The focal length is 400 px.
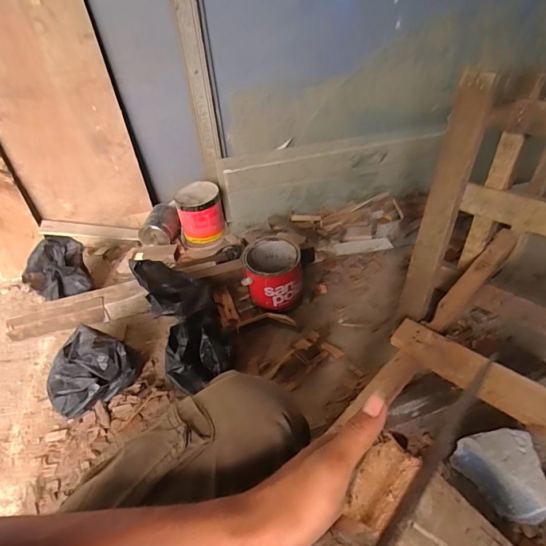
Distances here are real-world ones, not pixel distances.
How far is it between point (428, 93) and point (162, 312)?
119.3 centimetres

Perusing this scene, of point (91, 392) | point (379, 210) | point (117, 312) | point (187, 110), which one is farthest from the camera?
point (379, 210)

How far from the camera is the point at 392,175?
4.827 feet

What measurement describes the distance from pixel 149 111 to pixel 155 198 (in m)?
0.465

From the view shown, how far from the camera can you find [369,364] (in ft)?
3.048

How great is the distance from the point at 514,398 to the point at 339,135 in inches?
42.85

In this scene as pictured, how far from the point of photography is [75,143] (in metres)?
1.291

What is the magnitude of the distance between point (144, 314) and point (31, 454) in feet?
1.375

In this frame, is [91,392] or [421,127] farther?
[421,127]

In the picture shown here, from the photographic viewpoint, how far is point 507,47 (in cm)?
142.9

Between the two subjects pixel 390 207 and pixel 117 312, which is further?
pixel 390 207

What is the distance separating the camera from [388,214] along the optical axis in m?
1.412

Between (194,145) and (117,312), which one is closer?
(117,312)

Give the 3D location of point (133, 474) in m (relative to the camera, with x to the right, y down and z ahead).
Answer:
(-0.107, 0.155, 0.307)

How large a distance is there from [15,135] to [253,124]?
2.479ft

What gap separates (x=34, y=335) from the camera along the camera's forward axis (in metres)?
1.067

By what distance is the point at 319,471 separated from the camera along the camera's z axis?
24.3 centimetres

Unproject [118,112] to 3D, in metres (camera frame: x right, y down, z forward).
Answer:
(-0.496, -0.516, 1.277)

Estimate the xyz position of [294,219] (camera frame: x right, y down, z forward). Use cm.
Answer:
(7.4, -18.6, 137.9)

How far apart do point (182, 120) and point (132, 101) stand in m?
0.165

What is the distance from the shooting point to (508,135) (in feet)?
2.453

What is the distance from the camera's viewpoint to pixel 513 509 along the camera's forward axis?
64.4 cm

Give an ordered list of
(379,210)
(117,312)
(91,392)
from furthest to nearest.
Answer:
(379,210) → (117,312) → (91,392)
